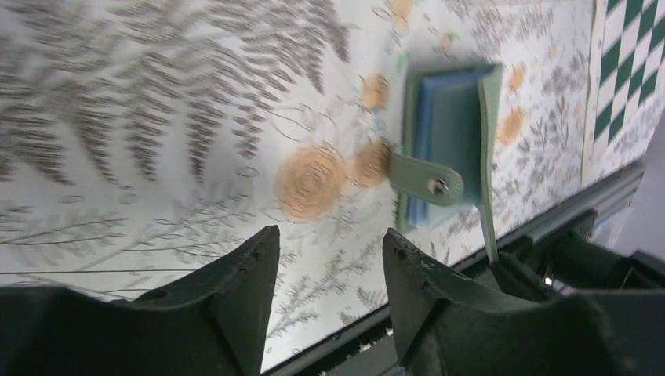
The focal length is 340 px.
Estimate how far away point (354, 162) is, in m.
0.182
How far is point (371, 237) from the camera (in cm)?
21.4
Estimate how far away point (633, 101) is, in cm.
41.5
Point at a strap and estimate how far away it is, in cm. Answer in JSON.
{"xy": [414, 174], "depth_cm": 18.3}
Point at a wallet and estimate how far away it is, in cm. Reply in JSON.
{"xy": [439, 174], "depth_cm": 16.9}
